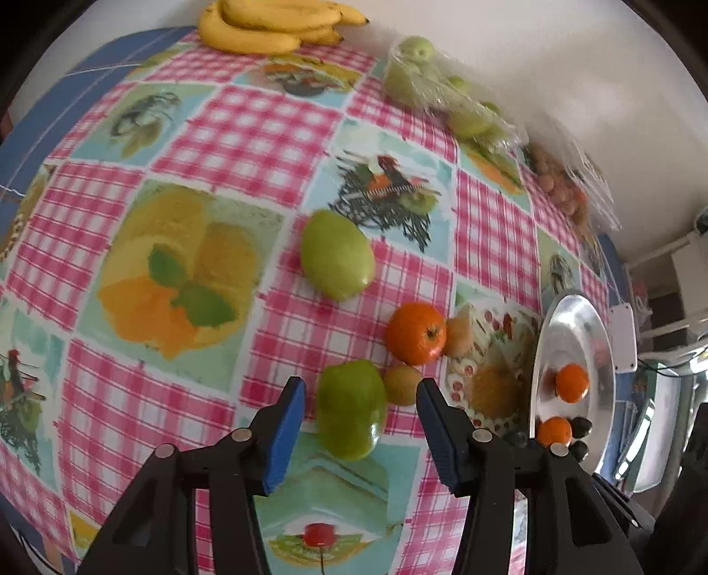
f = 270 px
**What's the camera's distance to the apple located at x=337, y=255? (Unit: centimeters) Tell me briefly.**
13.6 centimeters.

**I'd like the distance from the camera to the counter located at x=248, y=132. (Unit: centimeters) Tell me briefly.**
It's 17.0 centimeters away.

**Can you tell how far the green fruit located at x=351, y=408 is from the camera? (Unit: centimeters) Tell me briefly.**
The depth is 12.6 centimeters.

